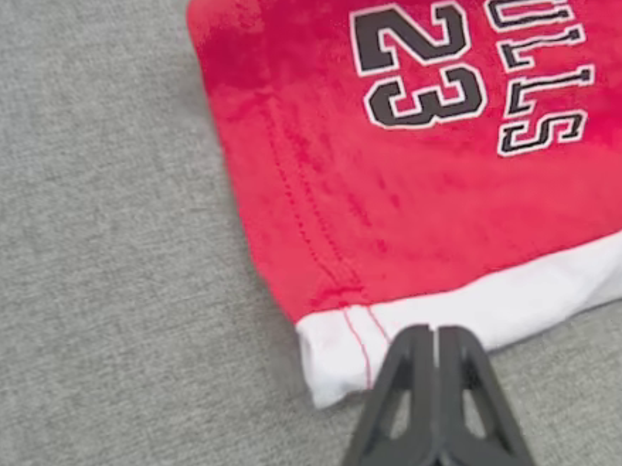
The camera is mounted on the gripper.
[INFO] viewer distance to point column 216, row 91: 186 millimeters.
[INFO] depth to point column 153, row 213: 176 millimeters.
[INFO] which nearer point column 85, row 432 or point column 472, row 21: Point column 85, row 432.
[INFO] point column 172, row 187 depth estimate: 180 millimeters.
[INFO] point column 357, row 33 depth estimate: 184 millimeters.
